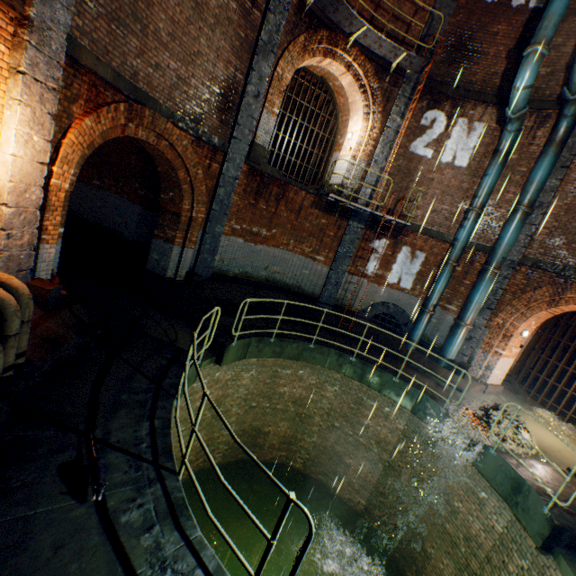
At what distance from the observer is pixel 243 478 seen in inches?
418

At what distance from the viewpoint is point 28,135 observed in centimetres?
440

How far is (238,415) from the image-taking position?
9430mm

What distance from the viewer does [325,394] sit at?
10.0m

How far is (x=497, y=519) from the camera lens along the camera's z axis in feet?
21.7

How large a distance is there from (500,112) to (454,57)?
2.62 metres

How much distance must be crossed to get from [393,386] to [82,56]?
10639 mm

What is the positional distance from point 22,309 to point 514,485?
31.8ft

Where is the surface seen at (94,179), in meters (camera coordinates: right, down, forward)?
(-7.27, -4.09, 10.85)

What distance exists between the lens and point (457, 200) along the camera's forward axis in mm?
10977

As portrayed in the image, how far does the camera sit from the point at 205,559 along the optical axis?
2840 millimetres

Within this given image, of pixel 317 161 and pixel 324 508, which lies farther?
pixel 317 161

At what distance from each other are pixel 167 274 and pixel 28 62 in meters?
5.94

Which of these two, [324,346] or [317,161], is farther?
[317,161]

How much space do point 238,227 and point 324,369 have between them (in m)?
5.87

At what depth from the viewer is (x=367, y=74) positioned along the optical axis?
34.0 ft

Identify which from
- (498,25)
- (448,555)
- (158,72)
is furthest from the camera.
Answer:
(498,25)

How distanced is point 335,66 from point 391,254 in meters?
7.23

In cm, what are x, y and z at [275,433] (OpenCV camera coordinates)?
(-44, 521, 1033)

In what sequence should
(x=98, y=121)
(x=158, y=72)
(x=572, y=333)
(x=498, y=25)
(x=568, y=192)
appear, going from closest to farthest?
(x=98, y=121), (x=158, y=72), (x=568, y=192), (x=498, y=25), (x=572, y=333)

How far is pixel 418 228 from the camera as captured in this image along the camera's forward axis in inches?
451

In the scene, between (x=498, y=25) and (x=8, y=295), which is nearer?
(x=8, y=295)

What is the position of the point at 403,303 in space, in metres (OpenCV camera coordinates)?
(4.82, 0.66, 12.01)
